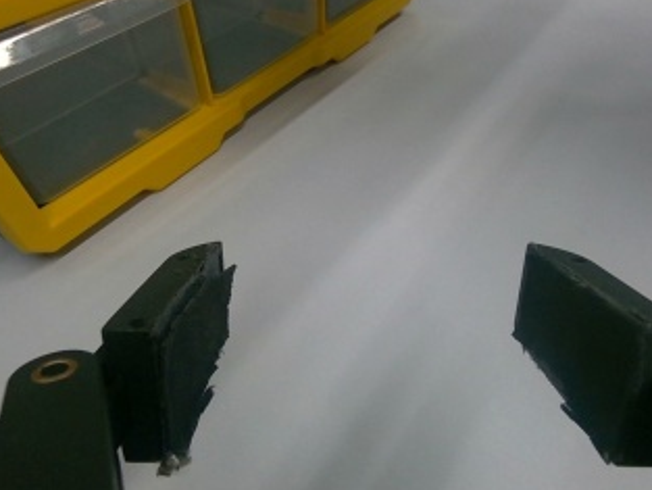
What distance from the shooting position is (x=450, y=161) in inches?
11.56

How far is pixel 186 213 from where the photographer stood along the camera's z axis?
266 mm

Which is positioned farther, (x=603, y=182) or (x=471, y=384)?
(x=603, y=182)

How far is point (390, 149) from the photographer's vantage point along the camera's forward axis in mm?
303

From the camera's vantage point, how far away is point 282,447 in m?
0.181

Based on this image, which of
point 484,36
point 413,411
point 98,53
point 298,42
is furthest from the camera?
point 484,36

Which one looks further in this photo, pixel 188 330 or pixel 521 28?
pixel 521 28

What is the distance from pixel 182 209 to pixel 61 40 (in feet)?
0.341

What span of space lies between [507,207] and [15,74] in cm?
25.2

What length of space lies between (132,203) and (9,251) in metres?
0.068

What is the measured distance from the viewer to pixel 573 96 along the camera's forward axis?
1.116 ft

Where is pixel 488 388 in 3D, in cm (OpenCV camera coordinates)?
(7.1, 6.3, 19.5)

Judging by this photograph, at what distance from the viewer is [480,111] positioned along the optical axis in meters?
0.330

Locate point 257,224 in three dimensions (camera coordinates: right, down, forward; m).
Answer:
(-0.039, -0.012, 0.260)

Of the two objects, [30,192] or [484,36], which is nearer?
[30,192]

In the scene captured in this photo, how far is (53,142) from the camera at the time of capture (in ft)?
0.720

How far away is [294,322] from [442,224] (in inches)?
4.06

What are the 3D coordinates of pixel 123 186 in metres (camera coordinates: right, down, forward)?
(-0.112, -0.032, 0.253)

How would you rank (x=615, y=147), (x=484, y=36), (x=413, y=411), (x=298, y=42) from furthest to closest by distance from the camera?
(x=484, y=36), (x=298, y=42), (x=615, y=147), (x=413, y=411)

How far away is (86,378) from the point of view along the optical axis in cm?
6.1

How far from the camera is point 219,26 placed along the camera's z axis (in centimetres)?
26.6

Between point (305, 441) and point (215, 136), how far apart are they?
0.642ft

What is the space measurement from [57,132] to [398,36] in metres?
0.303
